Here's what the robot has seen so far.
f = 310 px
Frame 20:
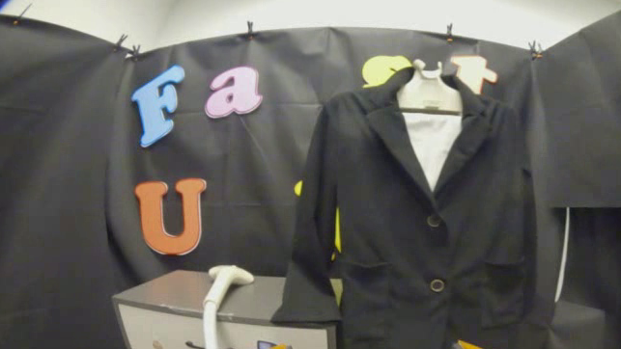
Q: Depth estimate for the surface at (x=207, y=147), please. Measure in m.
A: 0.607 metres
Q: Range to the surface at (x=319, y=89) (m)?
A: 0.579 metres
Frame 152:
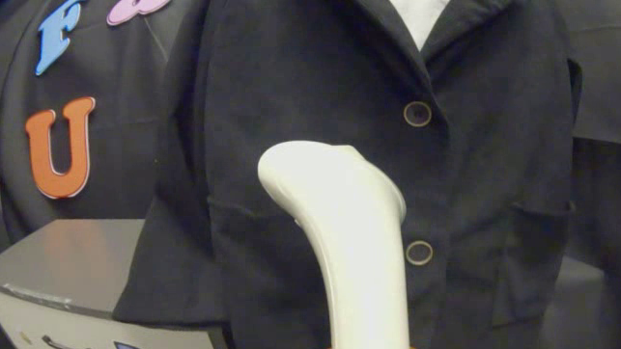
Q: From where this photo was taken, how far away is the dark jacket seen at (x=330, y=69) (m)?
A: 0.238 metres
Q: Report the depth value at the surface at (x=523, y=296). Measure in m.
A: 0.241 metres
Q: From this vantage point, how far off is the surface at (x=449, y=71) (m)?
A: 0.247 metres
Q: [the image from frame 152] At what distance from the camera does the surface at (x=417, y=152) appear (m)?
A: 0.229 metres
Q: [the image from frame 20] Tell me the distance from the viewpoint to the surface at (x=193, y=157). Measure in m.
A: 0.611 metres
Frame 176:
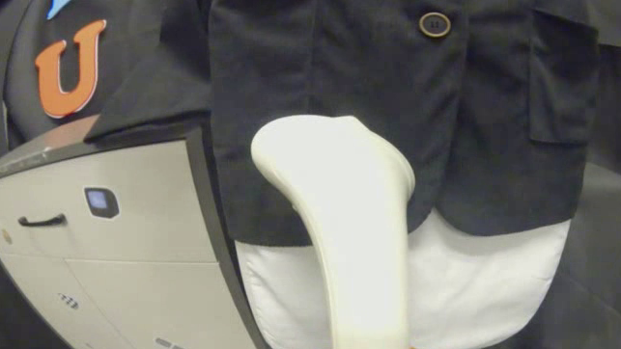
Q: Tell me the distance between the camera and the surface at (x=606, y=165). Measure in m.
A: 0.584 metres
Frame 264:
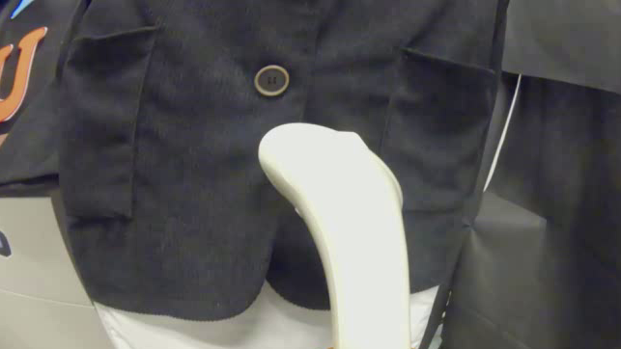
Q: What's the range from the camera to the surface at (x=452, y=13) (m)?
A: 0.212 metres
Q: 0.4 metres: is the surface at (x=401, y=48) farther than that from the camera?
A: no
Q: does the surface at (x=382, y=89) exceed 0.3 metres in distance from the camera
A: no
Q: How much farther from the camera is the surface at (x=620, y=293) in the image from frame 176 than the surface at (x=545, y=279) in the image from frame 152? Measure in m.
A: 0.228 metres
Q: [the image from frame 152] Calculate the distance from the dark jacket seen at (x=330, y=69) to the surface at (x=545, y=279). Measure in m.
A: 0.321 metres
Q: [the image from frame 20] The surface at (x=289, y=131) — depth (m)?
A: 0.564 metres
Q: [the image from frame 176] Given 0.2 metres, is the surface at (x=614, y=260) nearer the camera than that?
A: no
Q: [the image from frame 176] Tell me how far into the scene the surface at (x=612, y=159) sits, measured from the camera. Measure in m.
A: 0.558 metres
